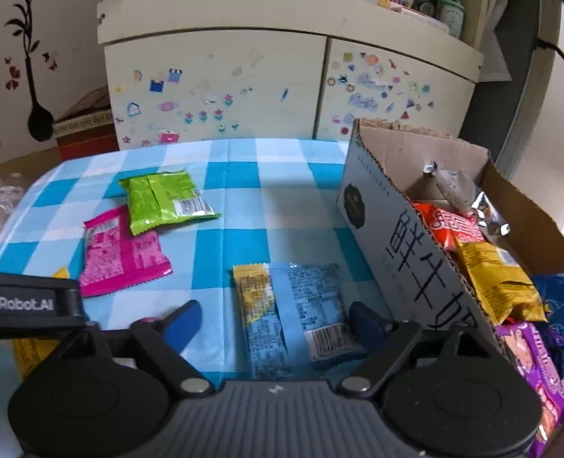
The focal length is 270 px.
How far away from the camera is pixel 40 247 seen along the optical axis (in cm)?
17.4

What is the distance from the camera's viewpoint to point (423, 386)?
50mm

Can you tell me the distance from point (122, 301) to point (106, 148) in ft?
1.46

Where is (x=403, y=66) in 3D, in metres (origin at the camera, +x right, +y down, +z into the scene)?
(0.162, -0.216, 0.290)

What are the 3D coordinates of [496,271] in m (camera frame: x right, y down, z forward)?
(0.119, 0.022, 0.115)

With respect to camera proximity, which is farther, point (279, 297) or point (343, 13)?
point (343, 13)

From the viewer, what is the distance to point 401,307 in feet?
0.48

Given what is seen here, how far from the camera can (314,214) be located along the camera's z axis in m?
0.23

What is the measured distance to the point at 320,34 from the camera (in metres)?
0.26

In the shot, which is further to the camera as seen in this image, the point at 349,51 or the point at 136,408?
the point at 349,51

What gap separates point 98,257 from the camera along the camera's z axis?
0.521 ft

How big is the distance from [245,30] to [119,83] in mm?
157

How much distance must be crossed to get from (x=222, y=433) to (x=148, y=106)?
1.103ft

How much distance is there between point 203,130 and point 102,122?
280mm

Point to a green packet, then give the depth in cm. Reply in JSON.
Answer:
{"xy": [165, 199], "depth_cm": 19.6}

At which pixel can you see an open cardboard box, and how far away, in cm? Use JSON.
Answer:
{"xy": [389, 232], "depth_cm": 15.9}

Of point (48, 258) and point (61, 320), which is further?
point (48, 258)

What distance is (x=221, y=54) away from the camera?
255mm

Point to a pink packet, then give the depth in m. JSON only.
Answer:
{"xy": [121, 251], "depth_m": 0.165}

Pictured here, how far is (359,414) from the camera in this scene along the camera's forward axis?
4.5cm
